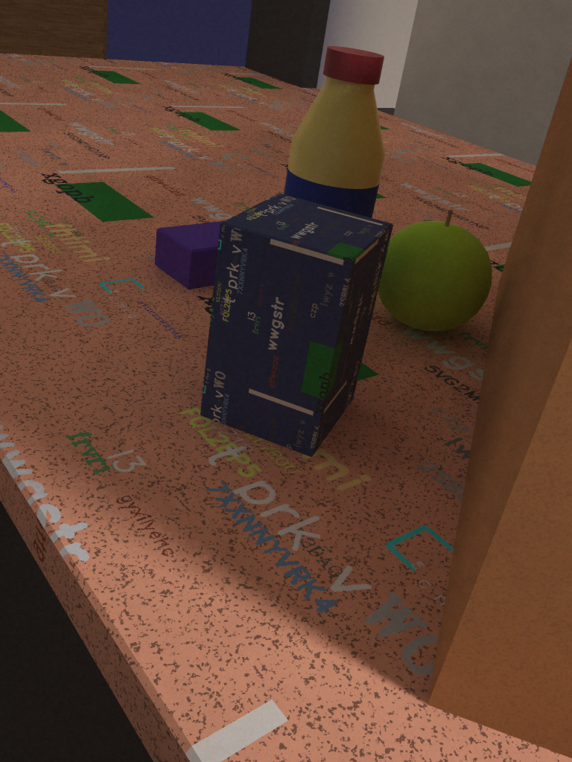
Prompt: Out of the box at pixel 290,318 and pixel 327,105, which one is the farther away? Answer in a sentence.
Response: Pixel 327,105, it's more distant.

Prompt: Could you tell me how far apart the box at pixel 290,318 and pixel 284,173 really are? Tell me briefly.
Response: Estimated: 0.491 m.

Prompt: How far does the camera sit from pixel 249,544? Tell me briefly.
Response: Roughly 0.276 m from the viewpoint.

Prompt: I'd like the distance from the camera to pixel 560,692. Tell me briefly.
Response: Depth: 0.208 m.

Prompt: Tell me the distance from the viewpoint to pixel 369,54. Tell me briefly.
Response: 0.368 m or so.

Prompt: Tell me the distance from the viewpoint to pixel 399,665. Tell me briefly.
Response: 0.238 m.

